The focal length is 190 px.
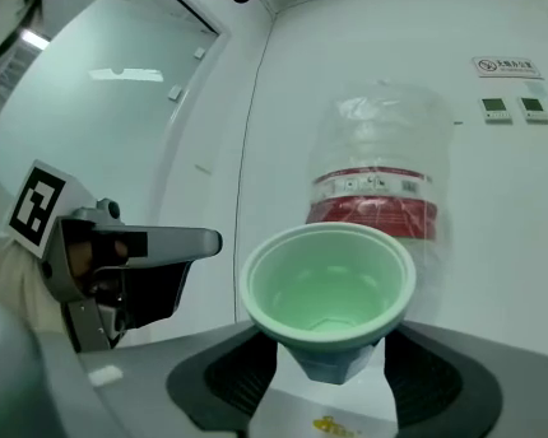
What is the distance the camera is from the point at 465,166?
326 mm

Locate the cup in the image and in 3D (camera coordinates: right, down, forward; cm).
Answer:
(328,288), at (2.9, 4.0, 10.1)

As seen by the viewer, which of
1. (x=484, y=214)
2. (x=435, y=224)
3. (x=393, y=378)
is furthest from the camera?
(x=484, y=214)

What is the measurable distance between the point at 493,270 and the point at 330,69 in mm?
945

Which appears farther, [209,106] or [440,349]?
[209,106]

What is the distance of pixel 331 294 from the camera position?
101 millimetres

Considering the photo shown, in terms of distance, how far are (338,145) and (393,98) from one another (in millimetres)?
124

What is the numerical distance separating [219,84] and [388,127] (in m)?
1.112

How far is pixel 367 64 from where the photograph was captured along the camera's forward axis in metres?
0.591

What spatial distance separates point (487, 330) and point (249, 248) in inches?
29.75

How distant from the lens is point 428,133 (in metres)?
0.226

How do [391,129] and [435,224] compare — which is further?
[391,129]

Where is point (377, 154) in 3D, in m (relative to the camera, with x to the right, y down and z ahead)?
(0.146, -0.096, 0.242)

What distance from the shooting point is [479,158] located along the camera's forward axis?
0.993 feet

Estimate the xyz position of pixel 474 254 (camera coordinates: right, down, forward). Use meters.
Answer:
(0.449, 0.082, 0.282)

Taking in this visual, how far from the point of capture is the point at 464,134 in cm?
33.6

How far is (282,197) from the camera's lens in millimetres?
672

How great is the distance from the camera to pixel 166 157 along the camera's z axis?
822 mm
